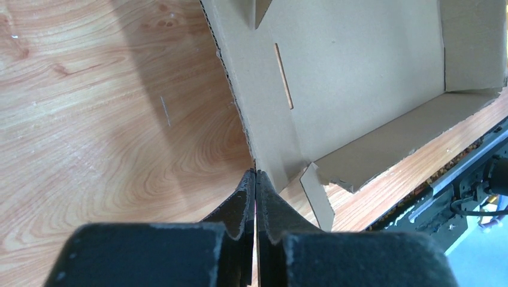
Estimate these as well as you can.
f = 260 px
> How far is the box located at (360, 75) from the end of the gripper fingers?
Approximately 7.5 in.
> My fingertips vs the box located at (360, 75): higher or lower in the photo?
Lower.
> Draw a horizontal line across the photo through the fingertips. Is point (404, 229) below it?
Yes.
